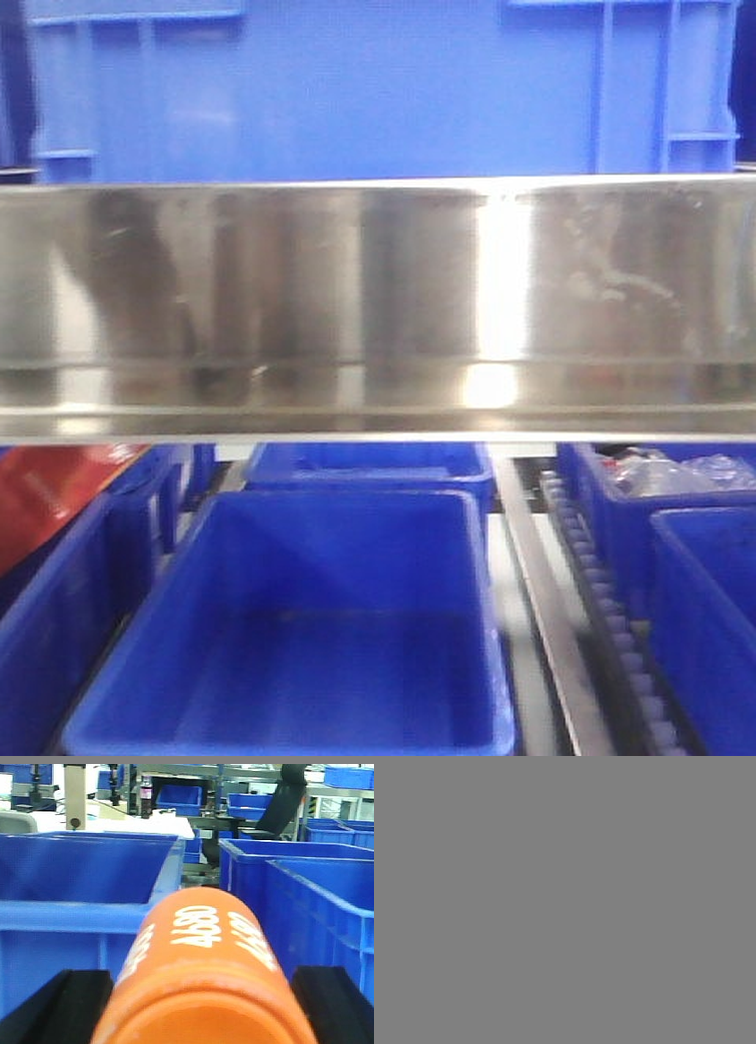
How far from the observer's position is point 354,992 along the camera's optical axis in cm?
10.1

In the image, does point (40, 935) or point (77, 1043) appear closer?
point (77, 1043)

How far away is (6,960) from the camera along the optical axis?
11.56 inches

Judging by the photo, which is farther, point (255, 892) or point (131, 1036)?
point (255, 892)

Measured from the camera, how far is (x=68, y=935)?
288 millimetres

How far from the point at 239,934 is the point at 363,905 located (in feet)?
2.230

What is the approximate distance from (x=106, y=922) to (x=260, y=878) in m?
0.494

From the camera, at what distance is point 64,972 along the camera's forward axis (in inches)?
4.51

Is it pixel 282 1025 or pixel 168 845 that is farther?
pixel 168 845

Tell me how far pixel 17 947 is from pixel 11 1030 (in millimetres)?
217

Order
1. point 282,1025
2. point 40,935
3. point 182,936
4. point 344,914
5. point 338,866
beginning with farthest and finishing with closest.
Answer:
point 338,866 > point 344,914 > point 40,935 > point 182,936 > point 282,1025

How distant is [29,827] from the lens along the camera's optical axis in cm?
155.1

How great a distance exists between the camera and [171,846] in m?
0.665

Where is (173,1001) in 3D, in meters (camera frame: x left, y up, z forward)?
(0.002, -0.017, 0.081)

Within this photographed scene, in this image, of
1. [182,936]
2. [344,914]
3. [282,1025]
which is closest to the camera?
[282,1025]

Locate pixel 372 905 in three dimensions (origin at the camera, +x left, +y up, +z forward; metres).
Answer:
(-0.306, -0.003, 0.730)

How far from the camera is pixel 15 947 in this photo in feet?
0.954

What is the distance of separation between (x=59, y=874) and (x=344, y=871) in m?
0.460

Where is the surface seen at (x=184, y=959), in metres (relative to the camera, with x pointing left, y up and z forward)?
(0.000, -0.011, 0.090)

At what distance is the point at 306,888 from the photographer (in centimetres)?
46.8

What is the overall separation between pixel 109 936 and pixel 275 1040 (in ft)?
0.721

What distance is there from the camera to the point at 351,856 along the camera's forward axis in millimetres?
1047

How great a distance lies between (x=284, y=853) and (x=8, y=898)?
67.7cm
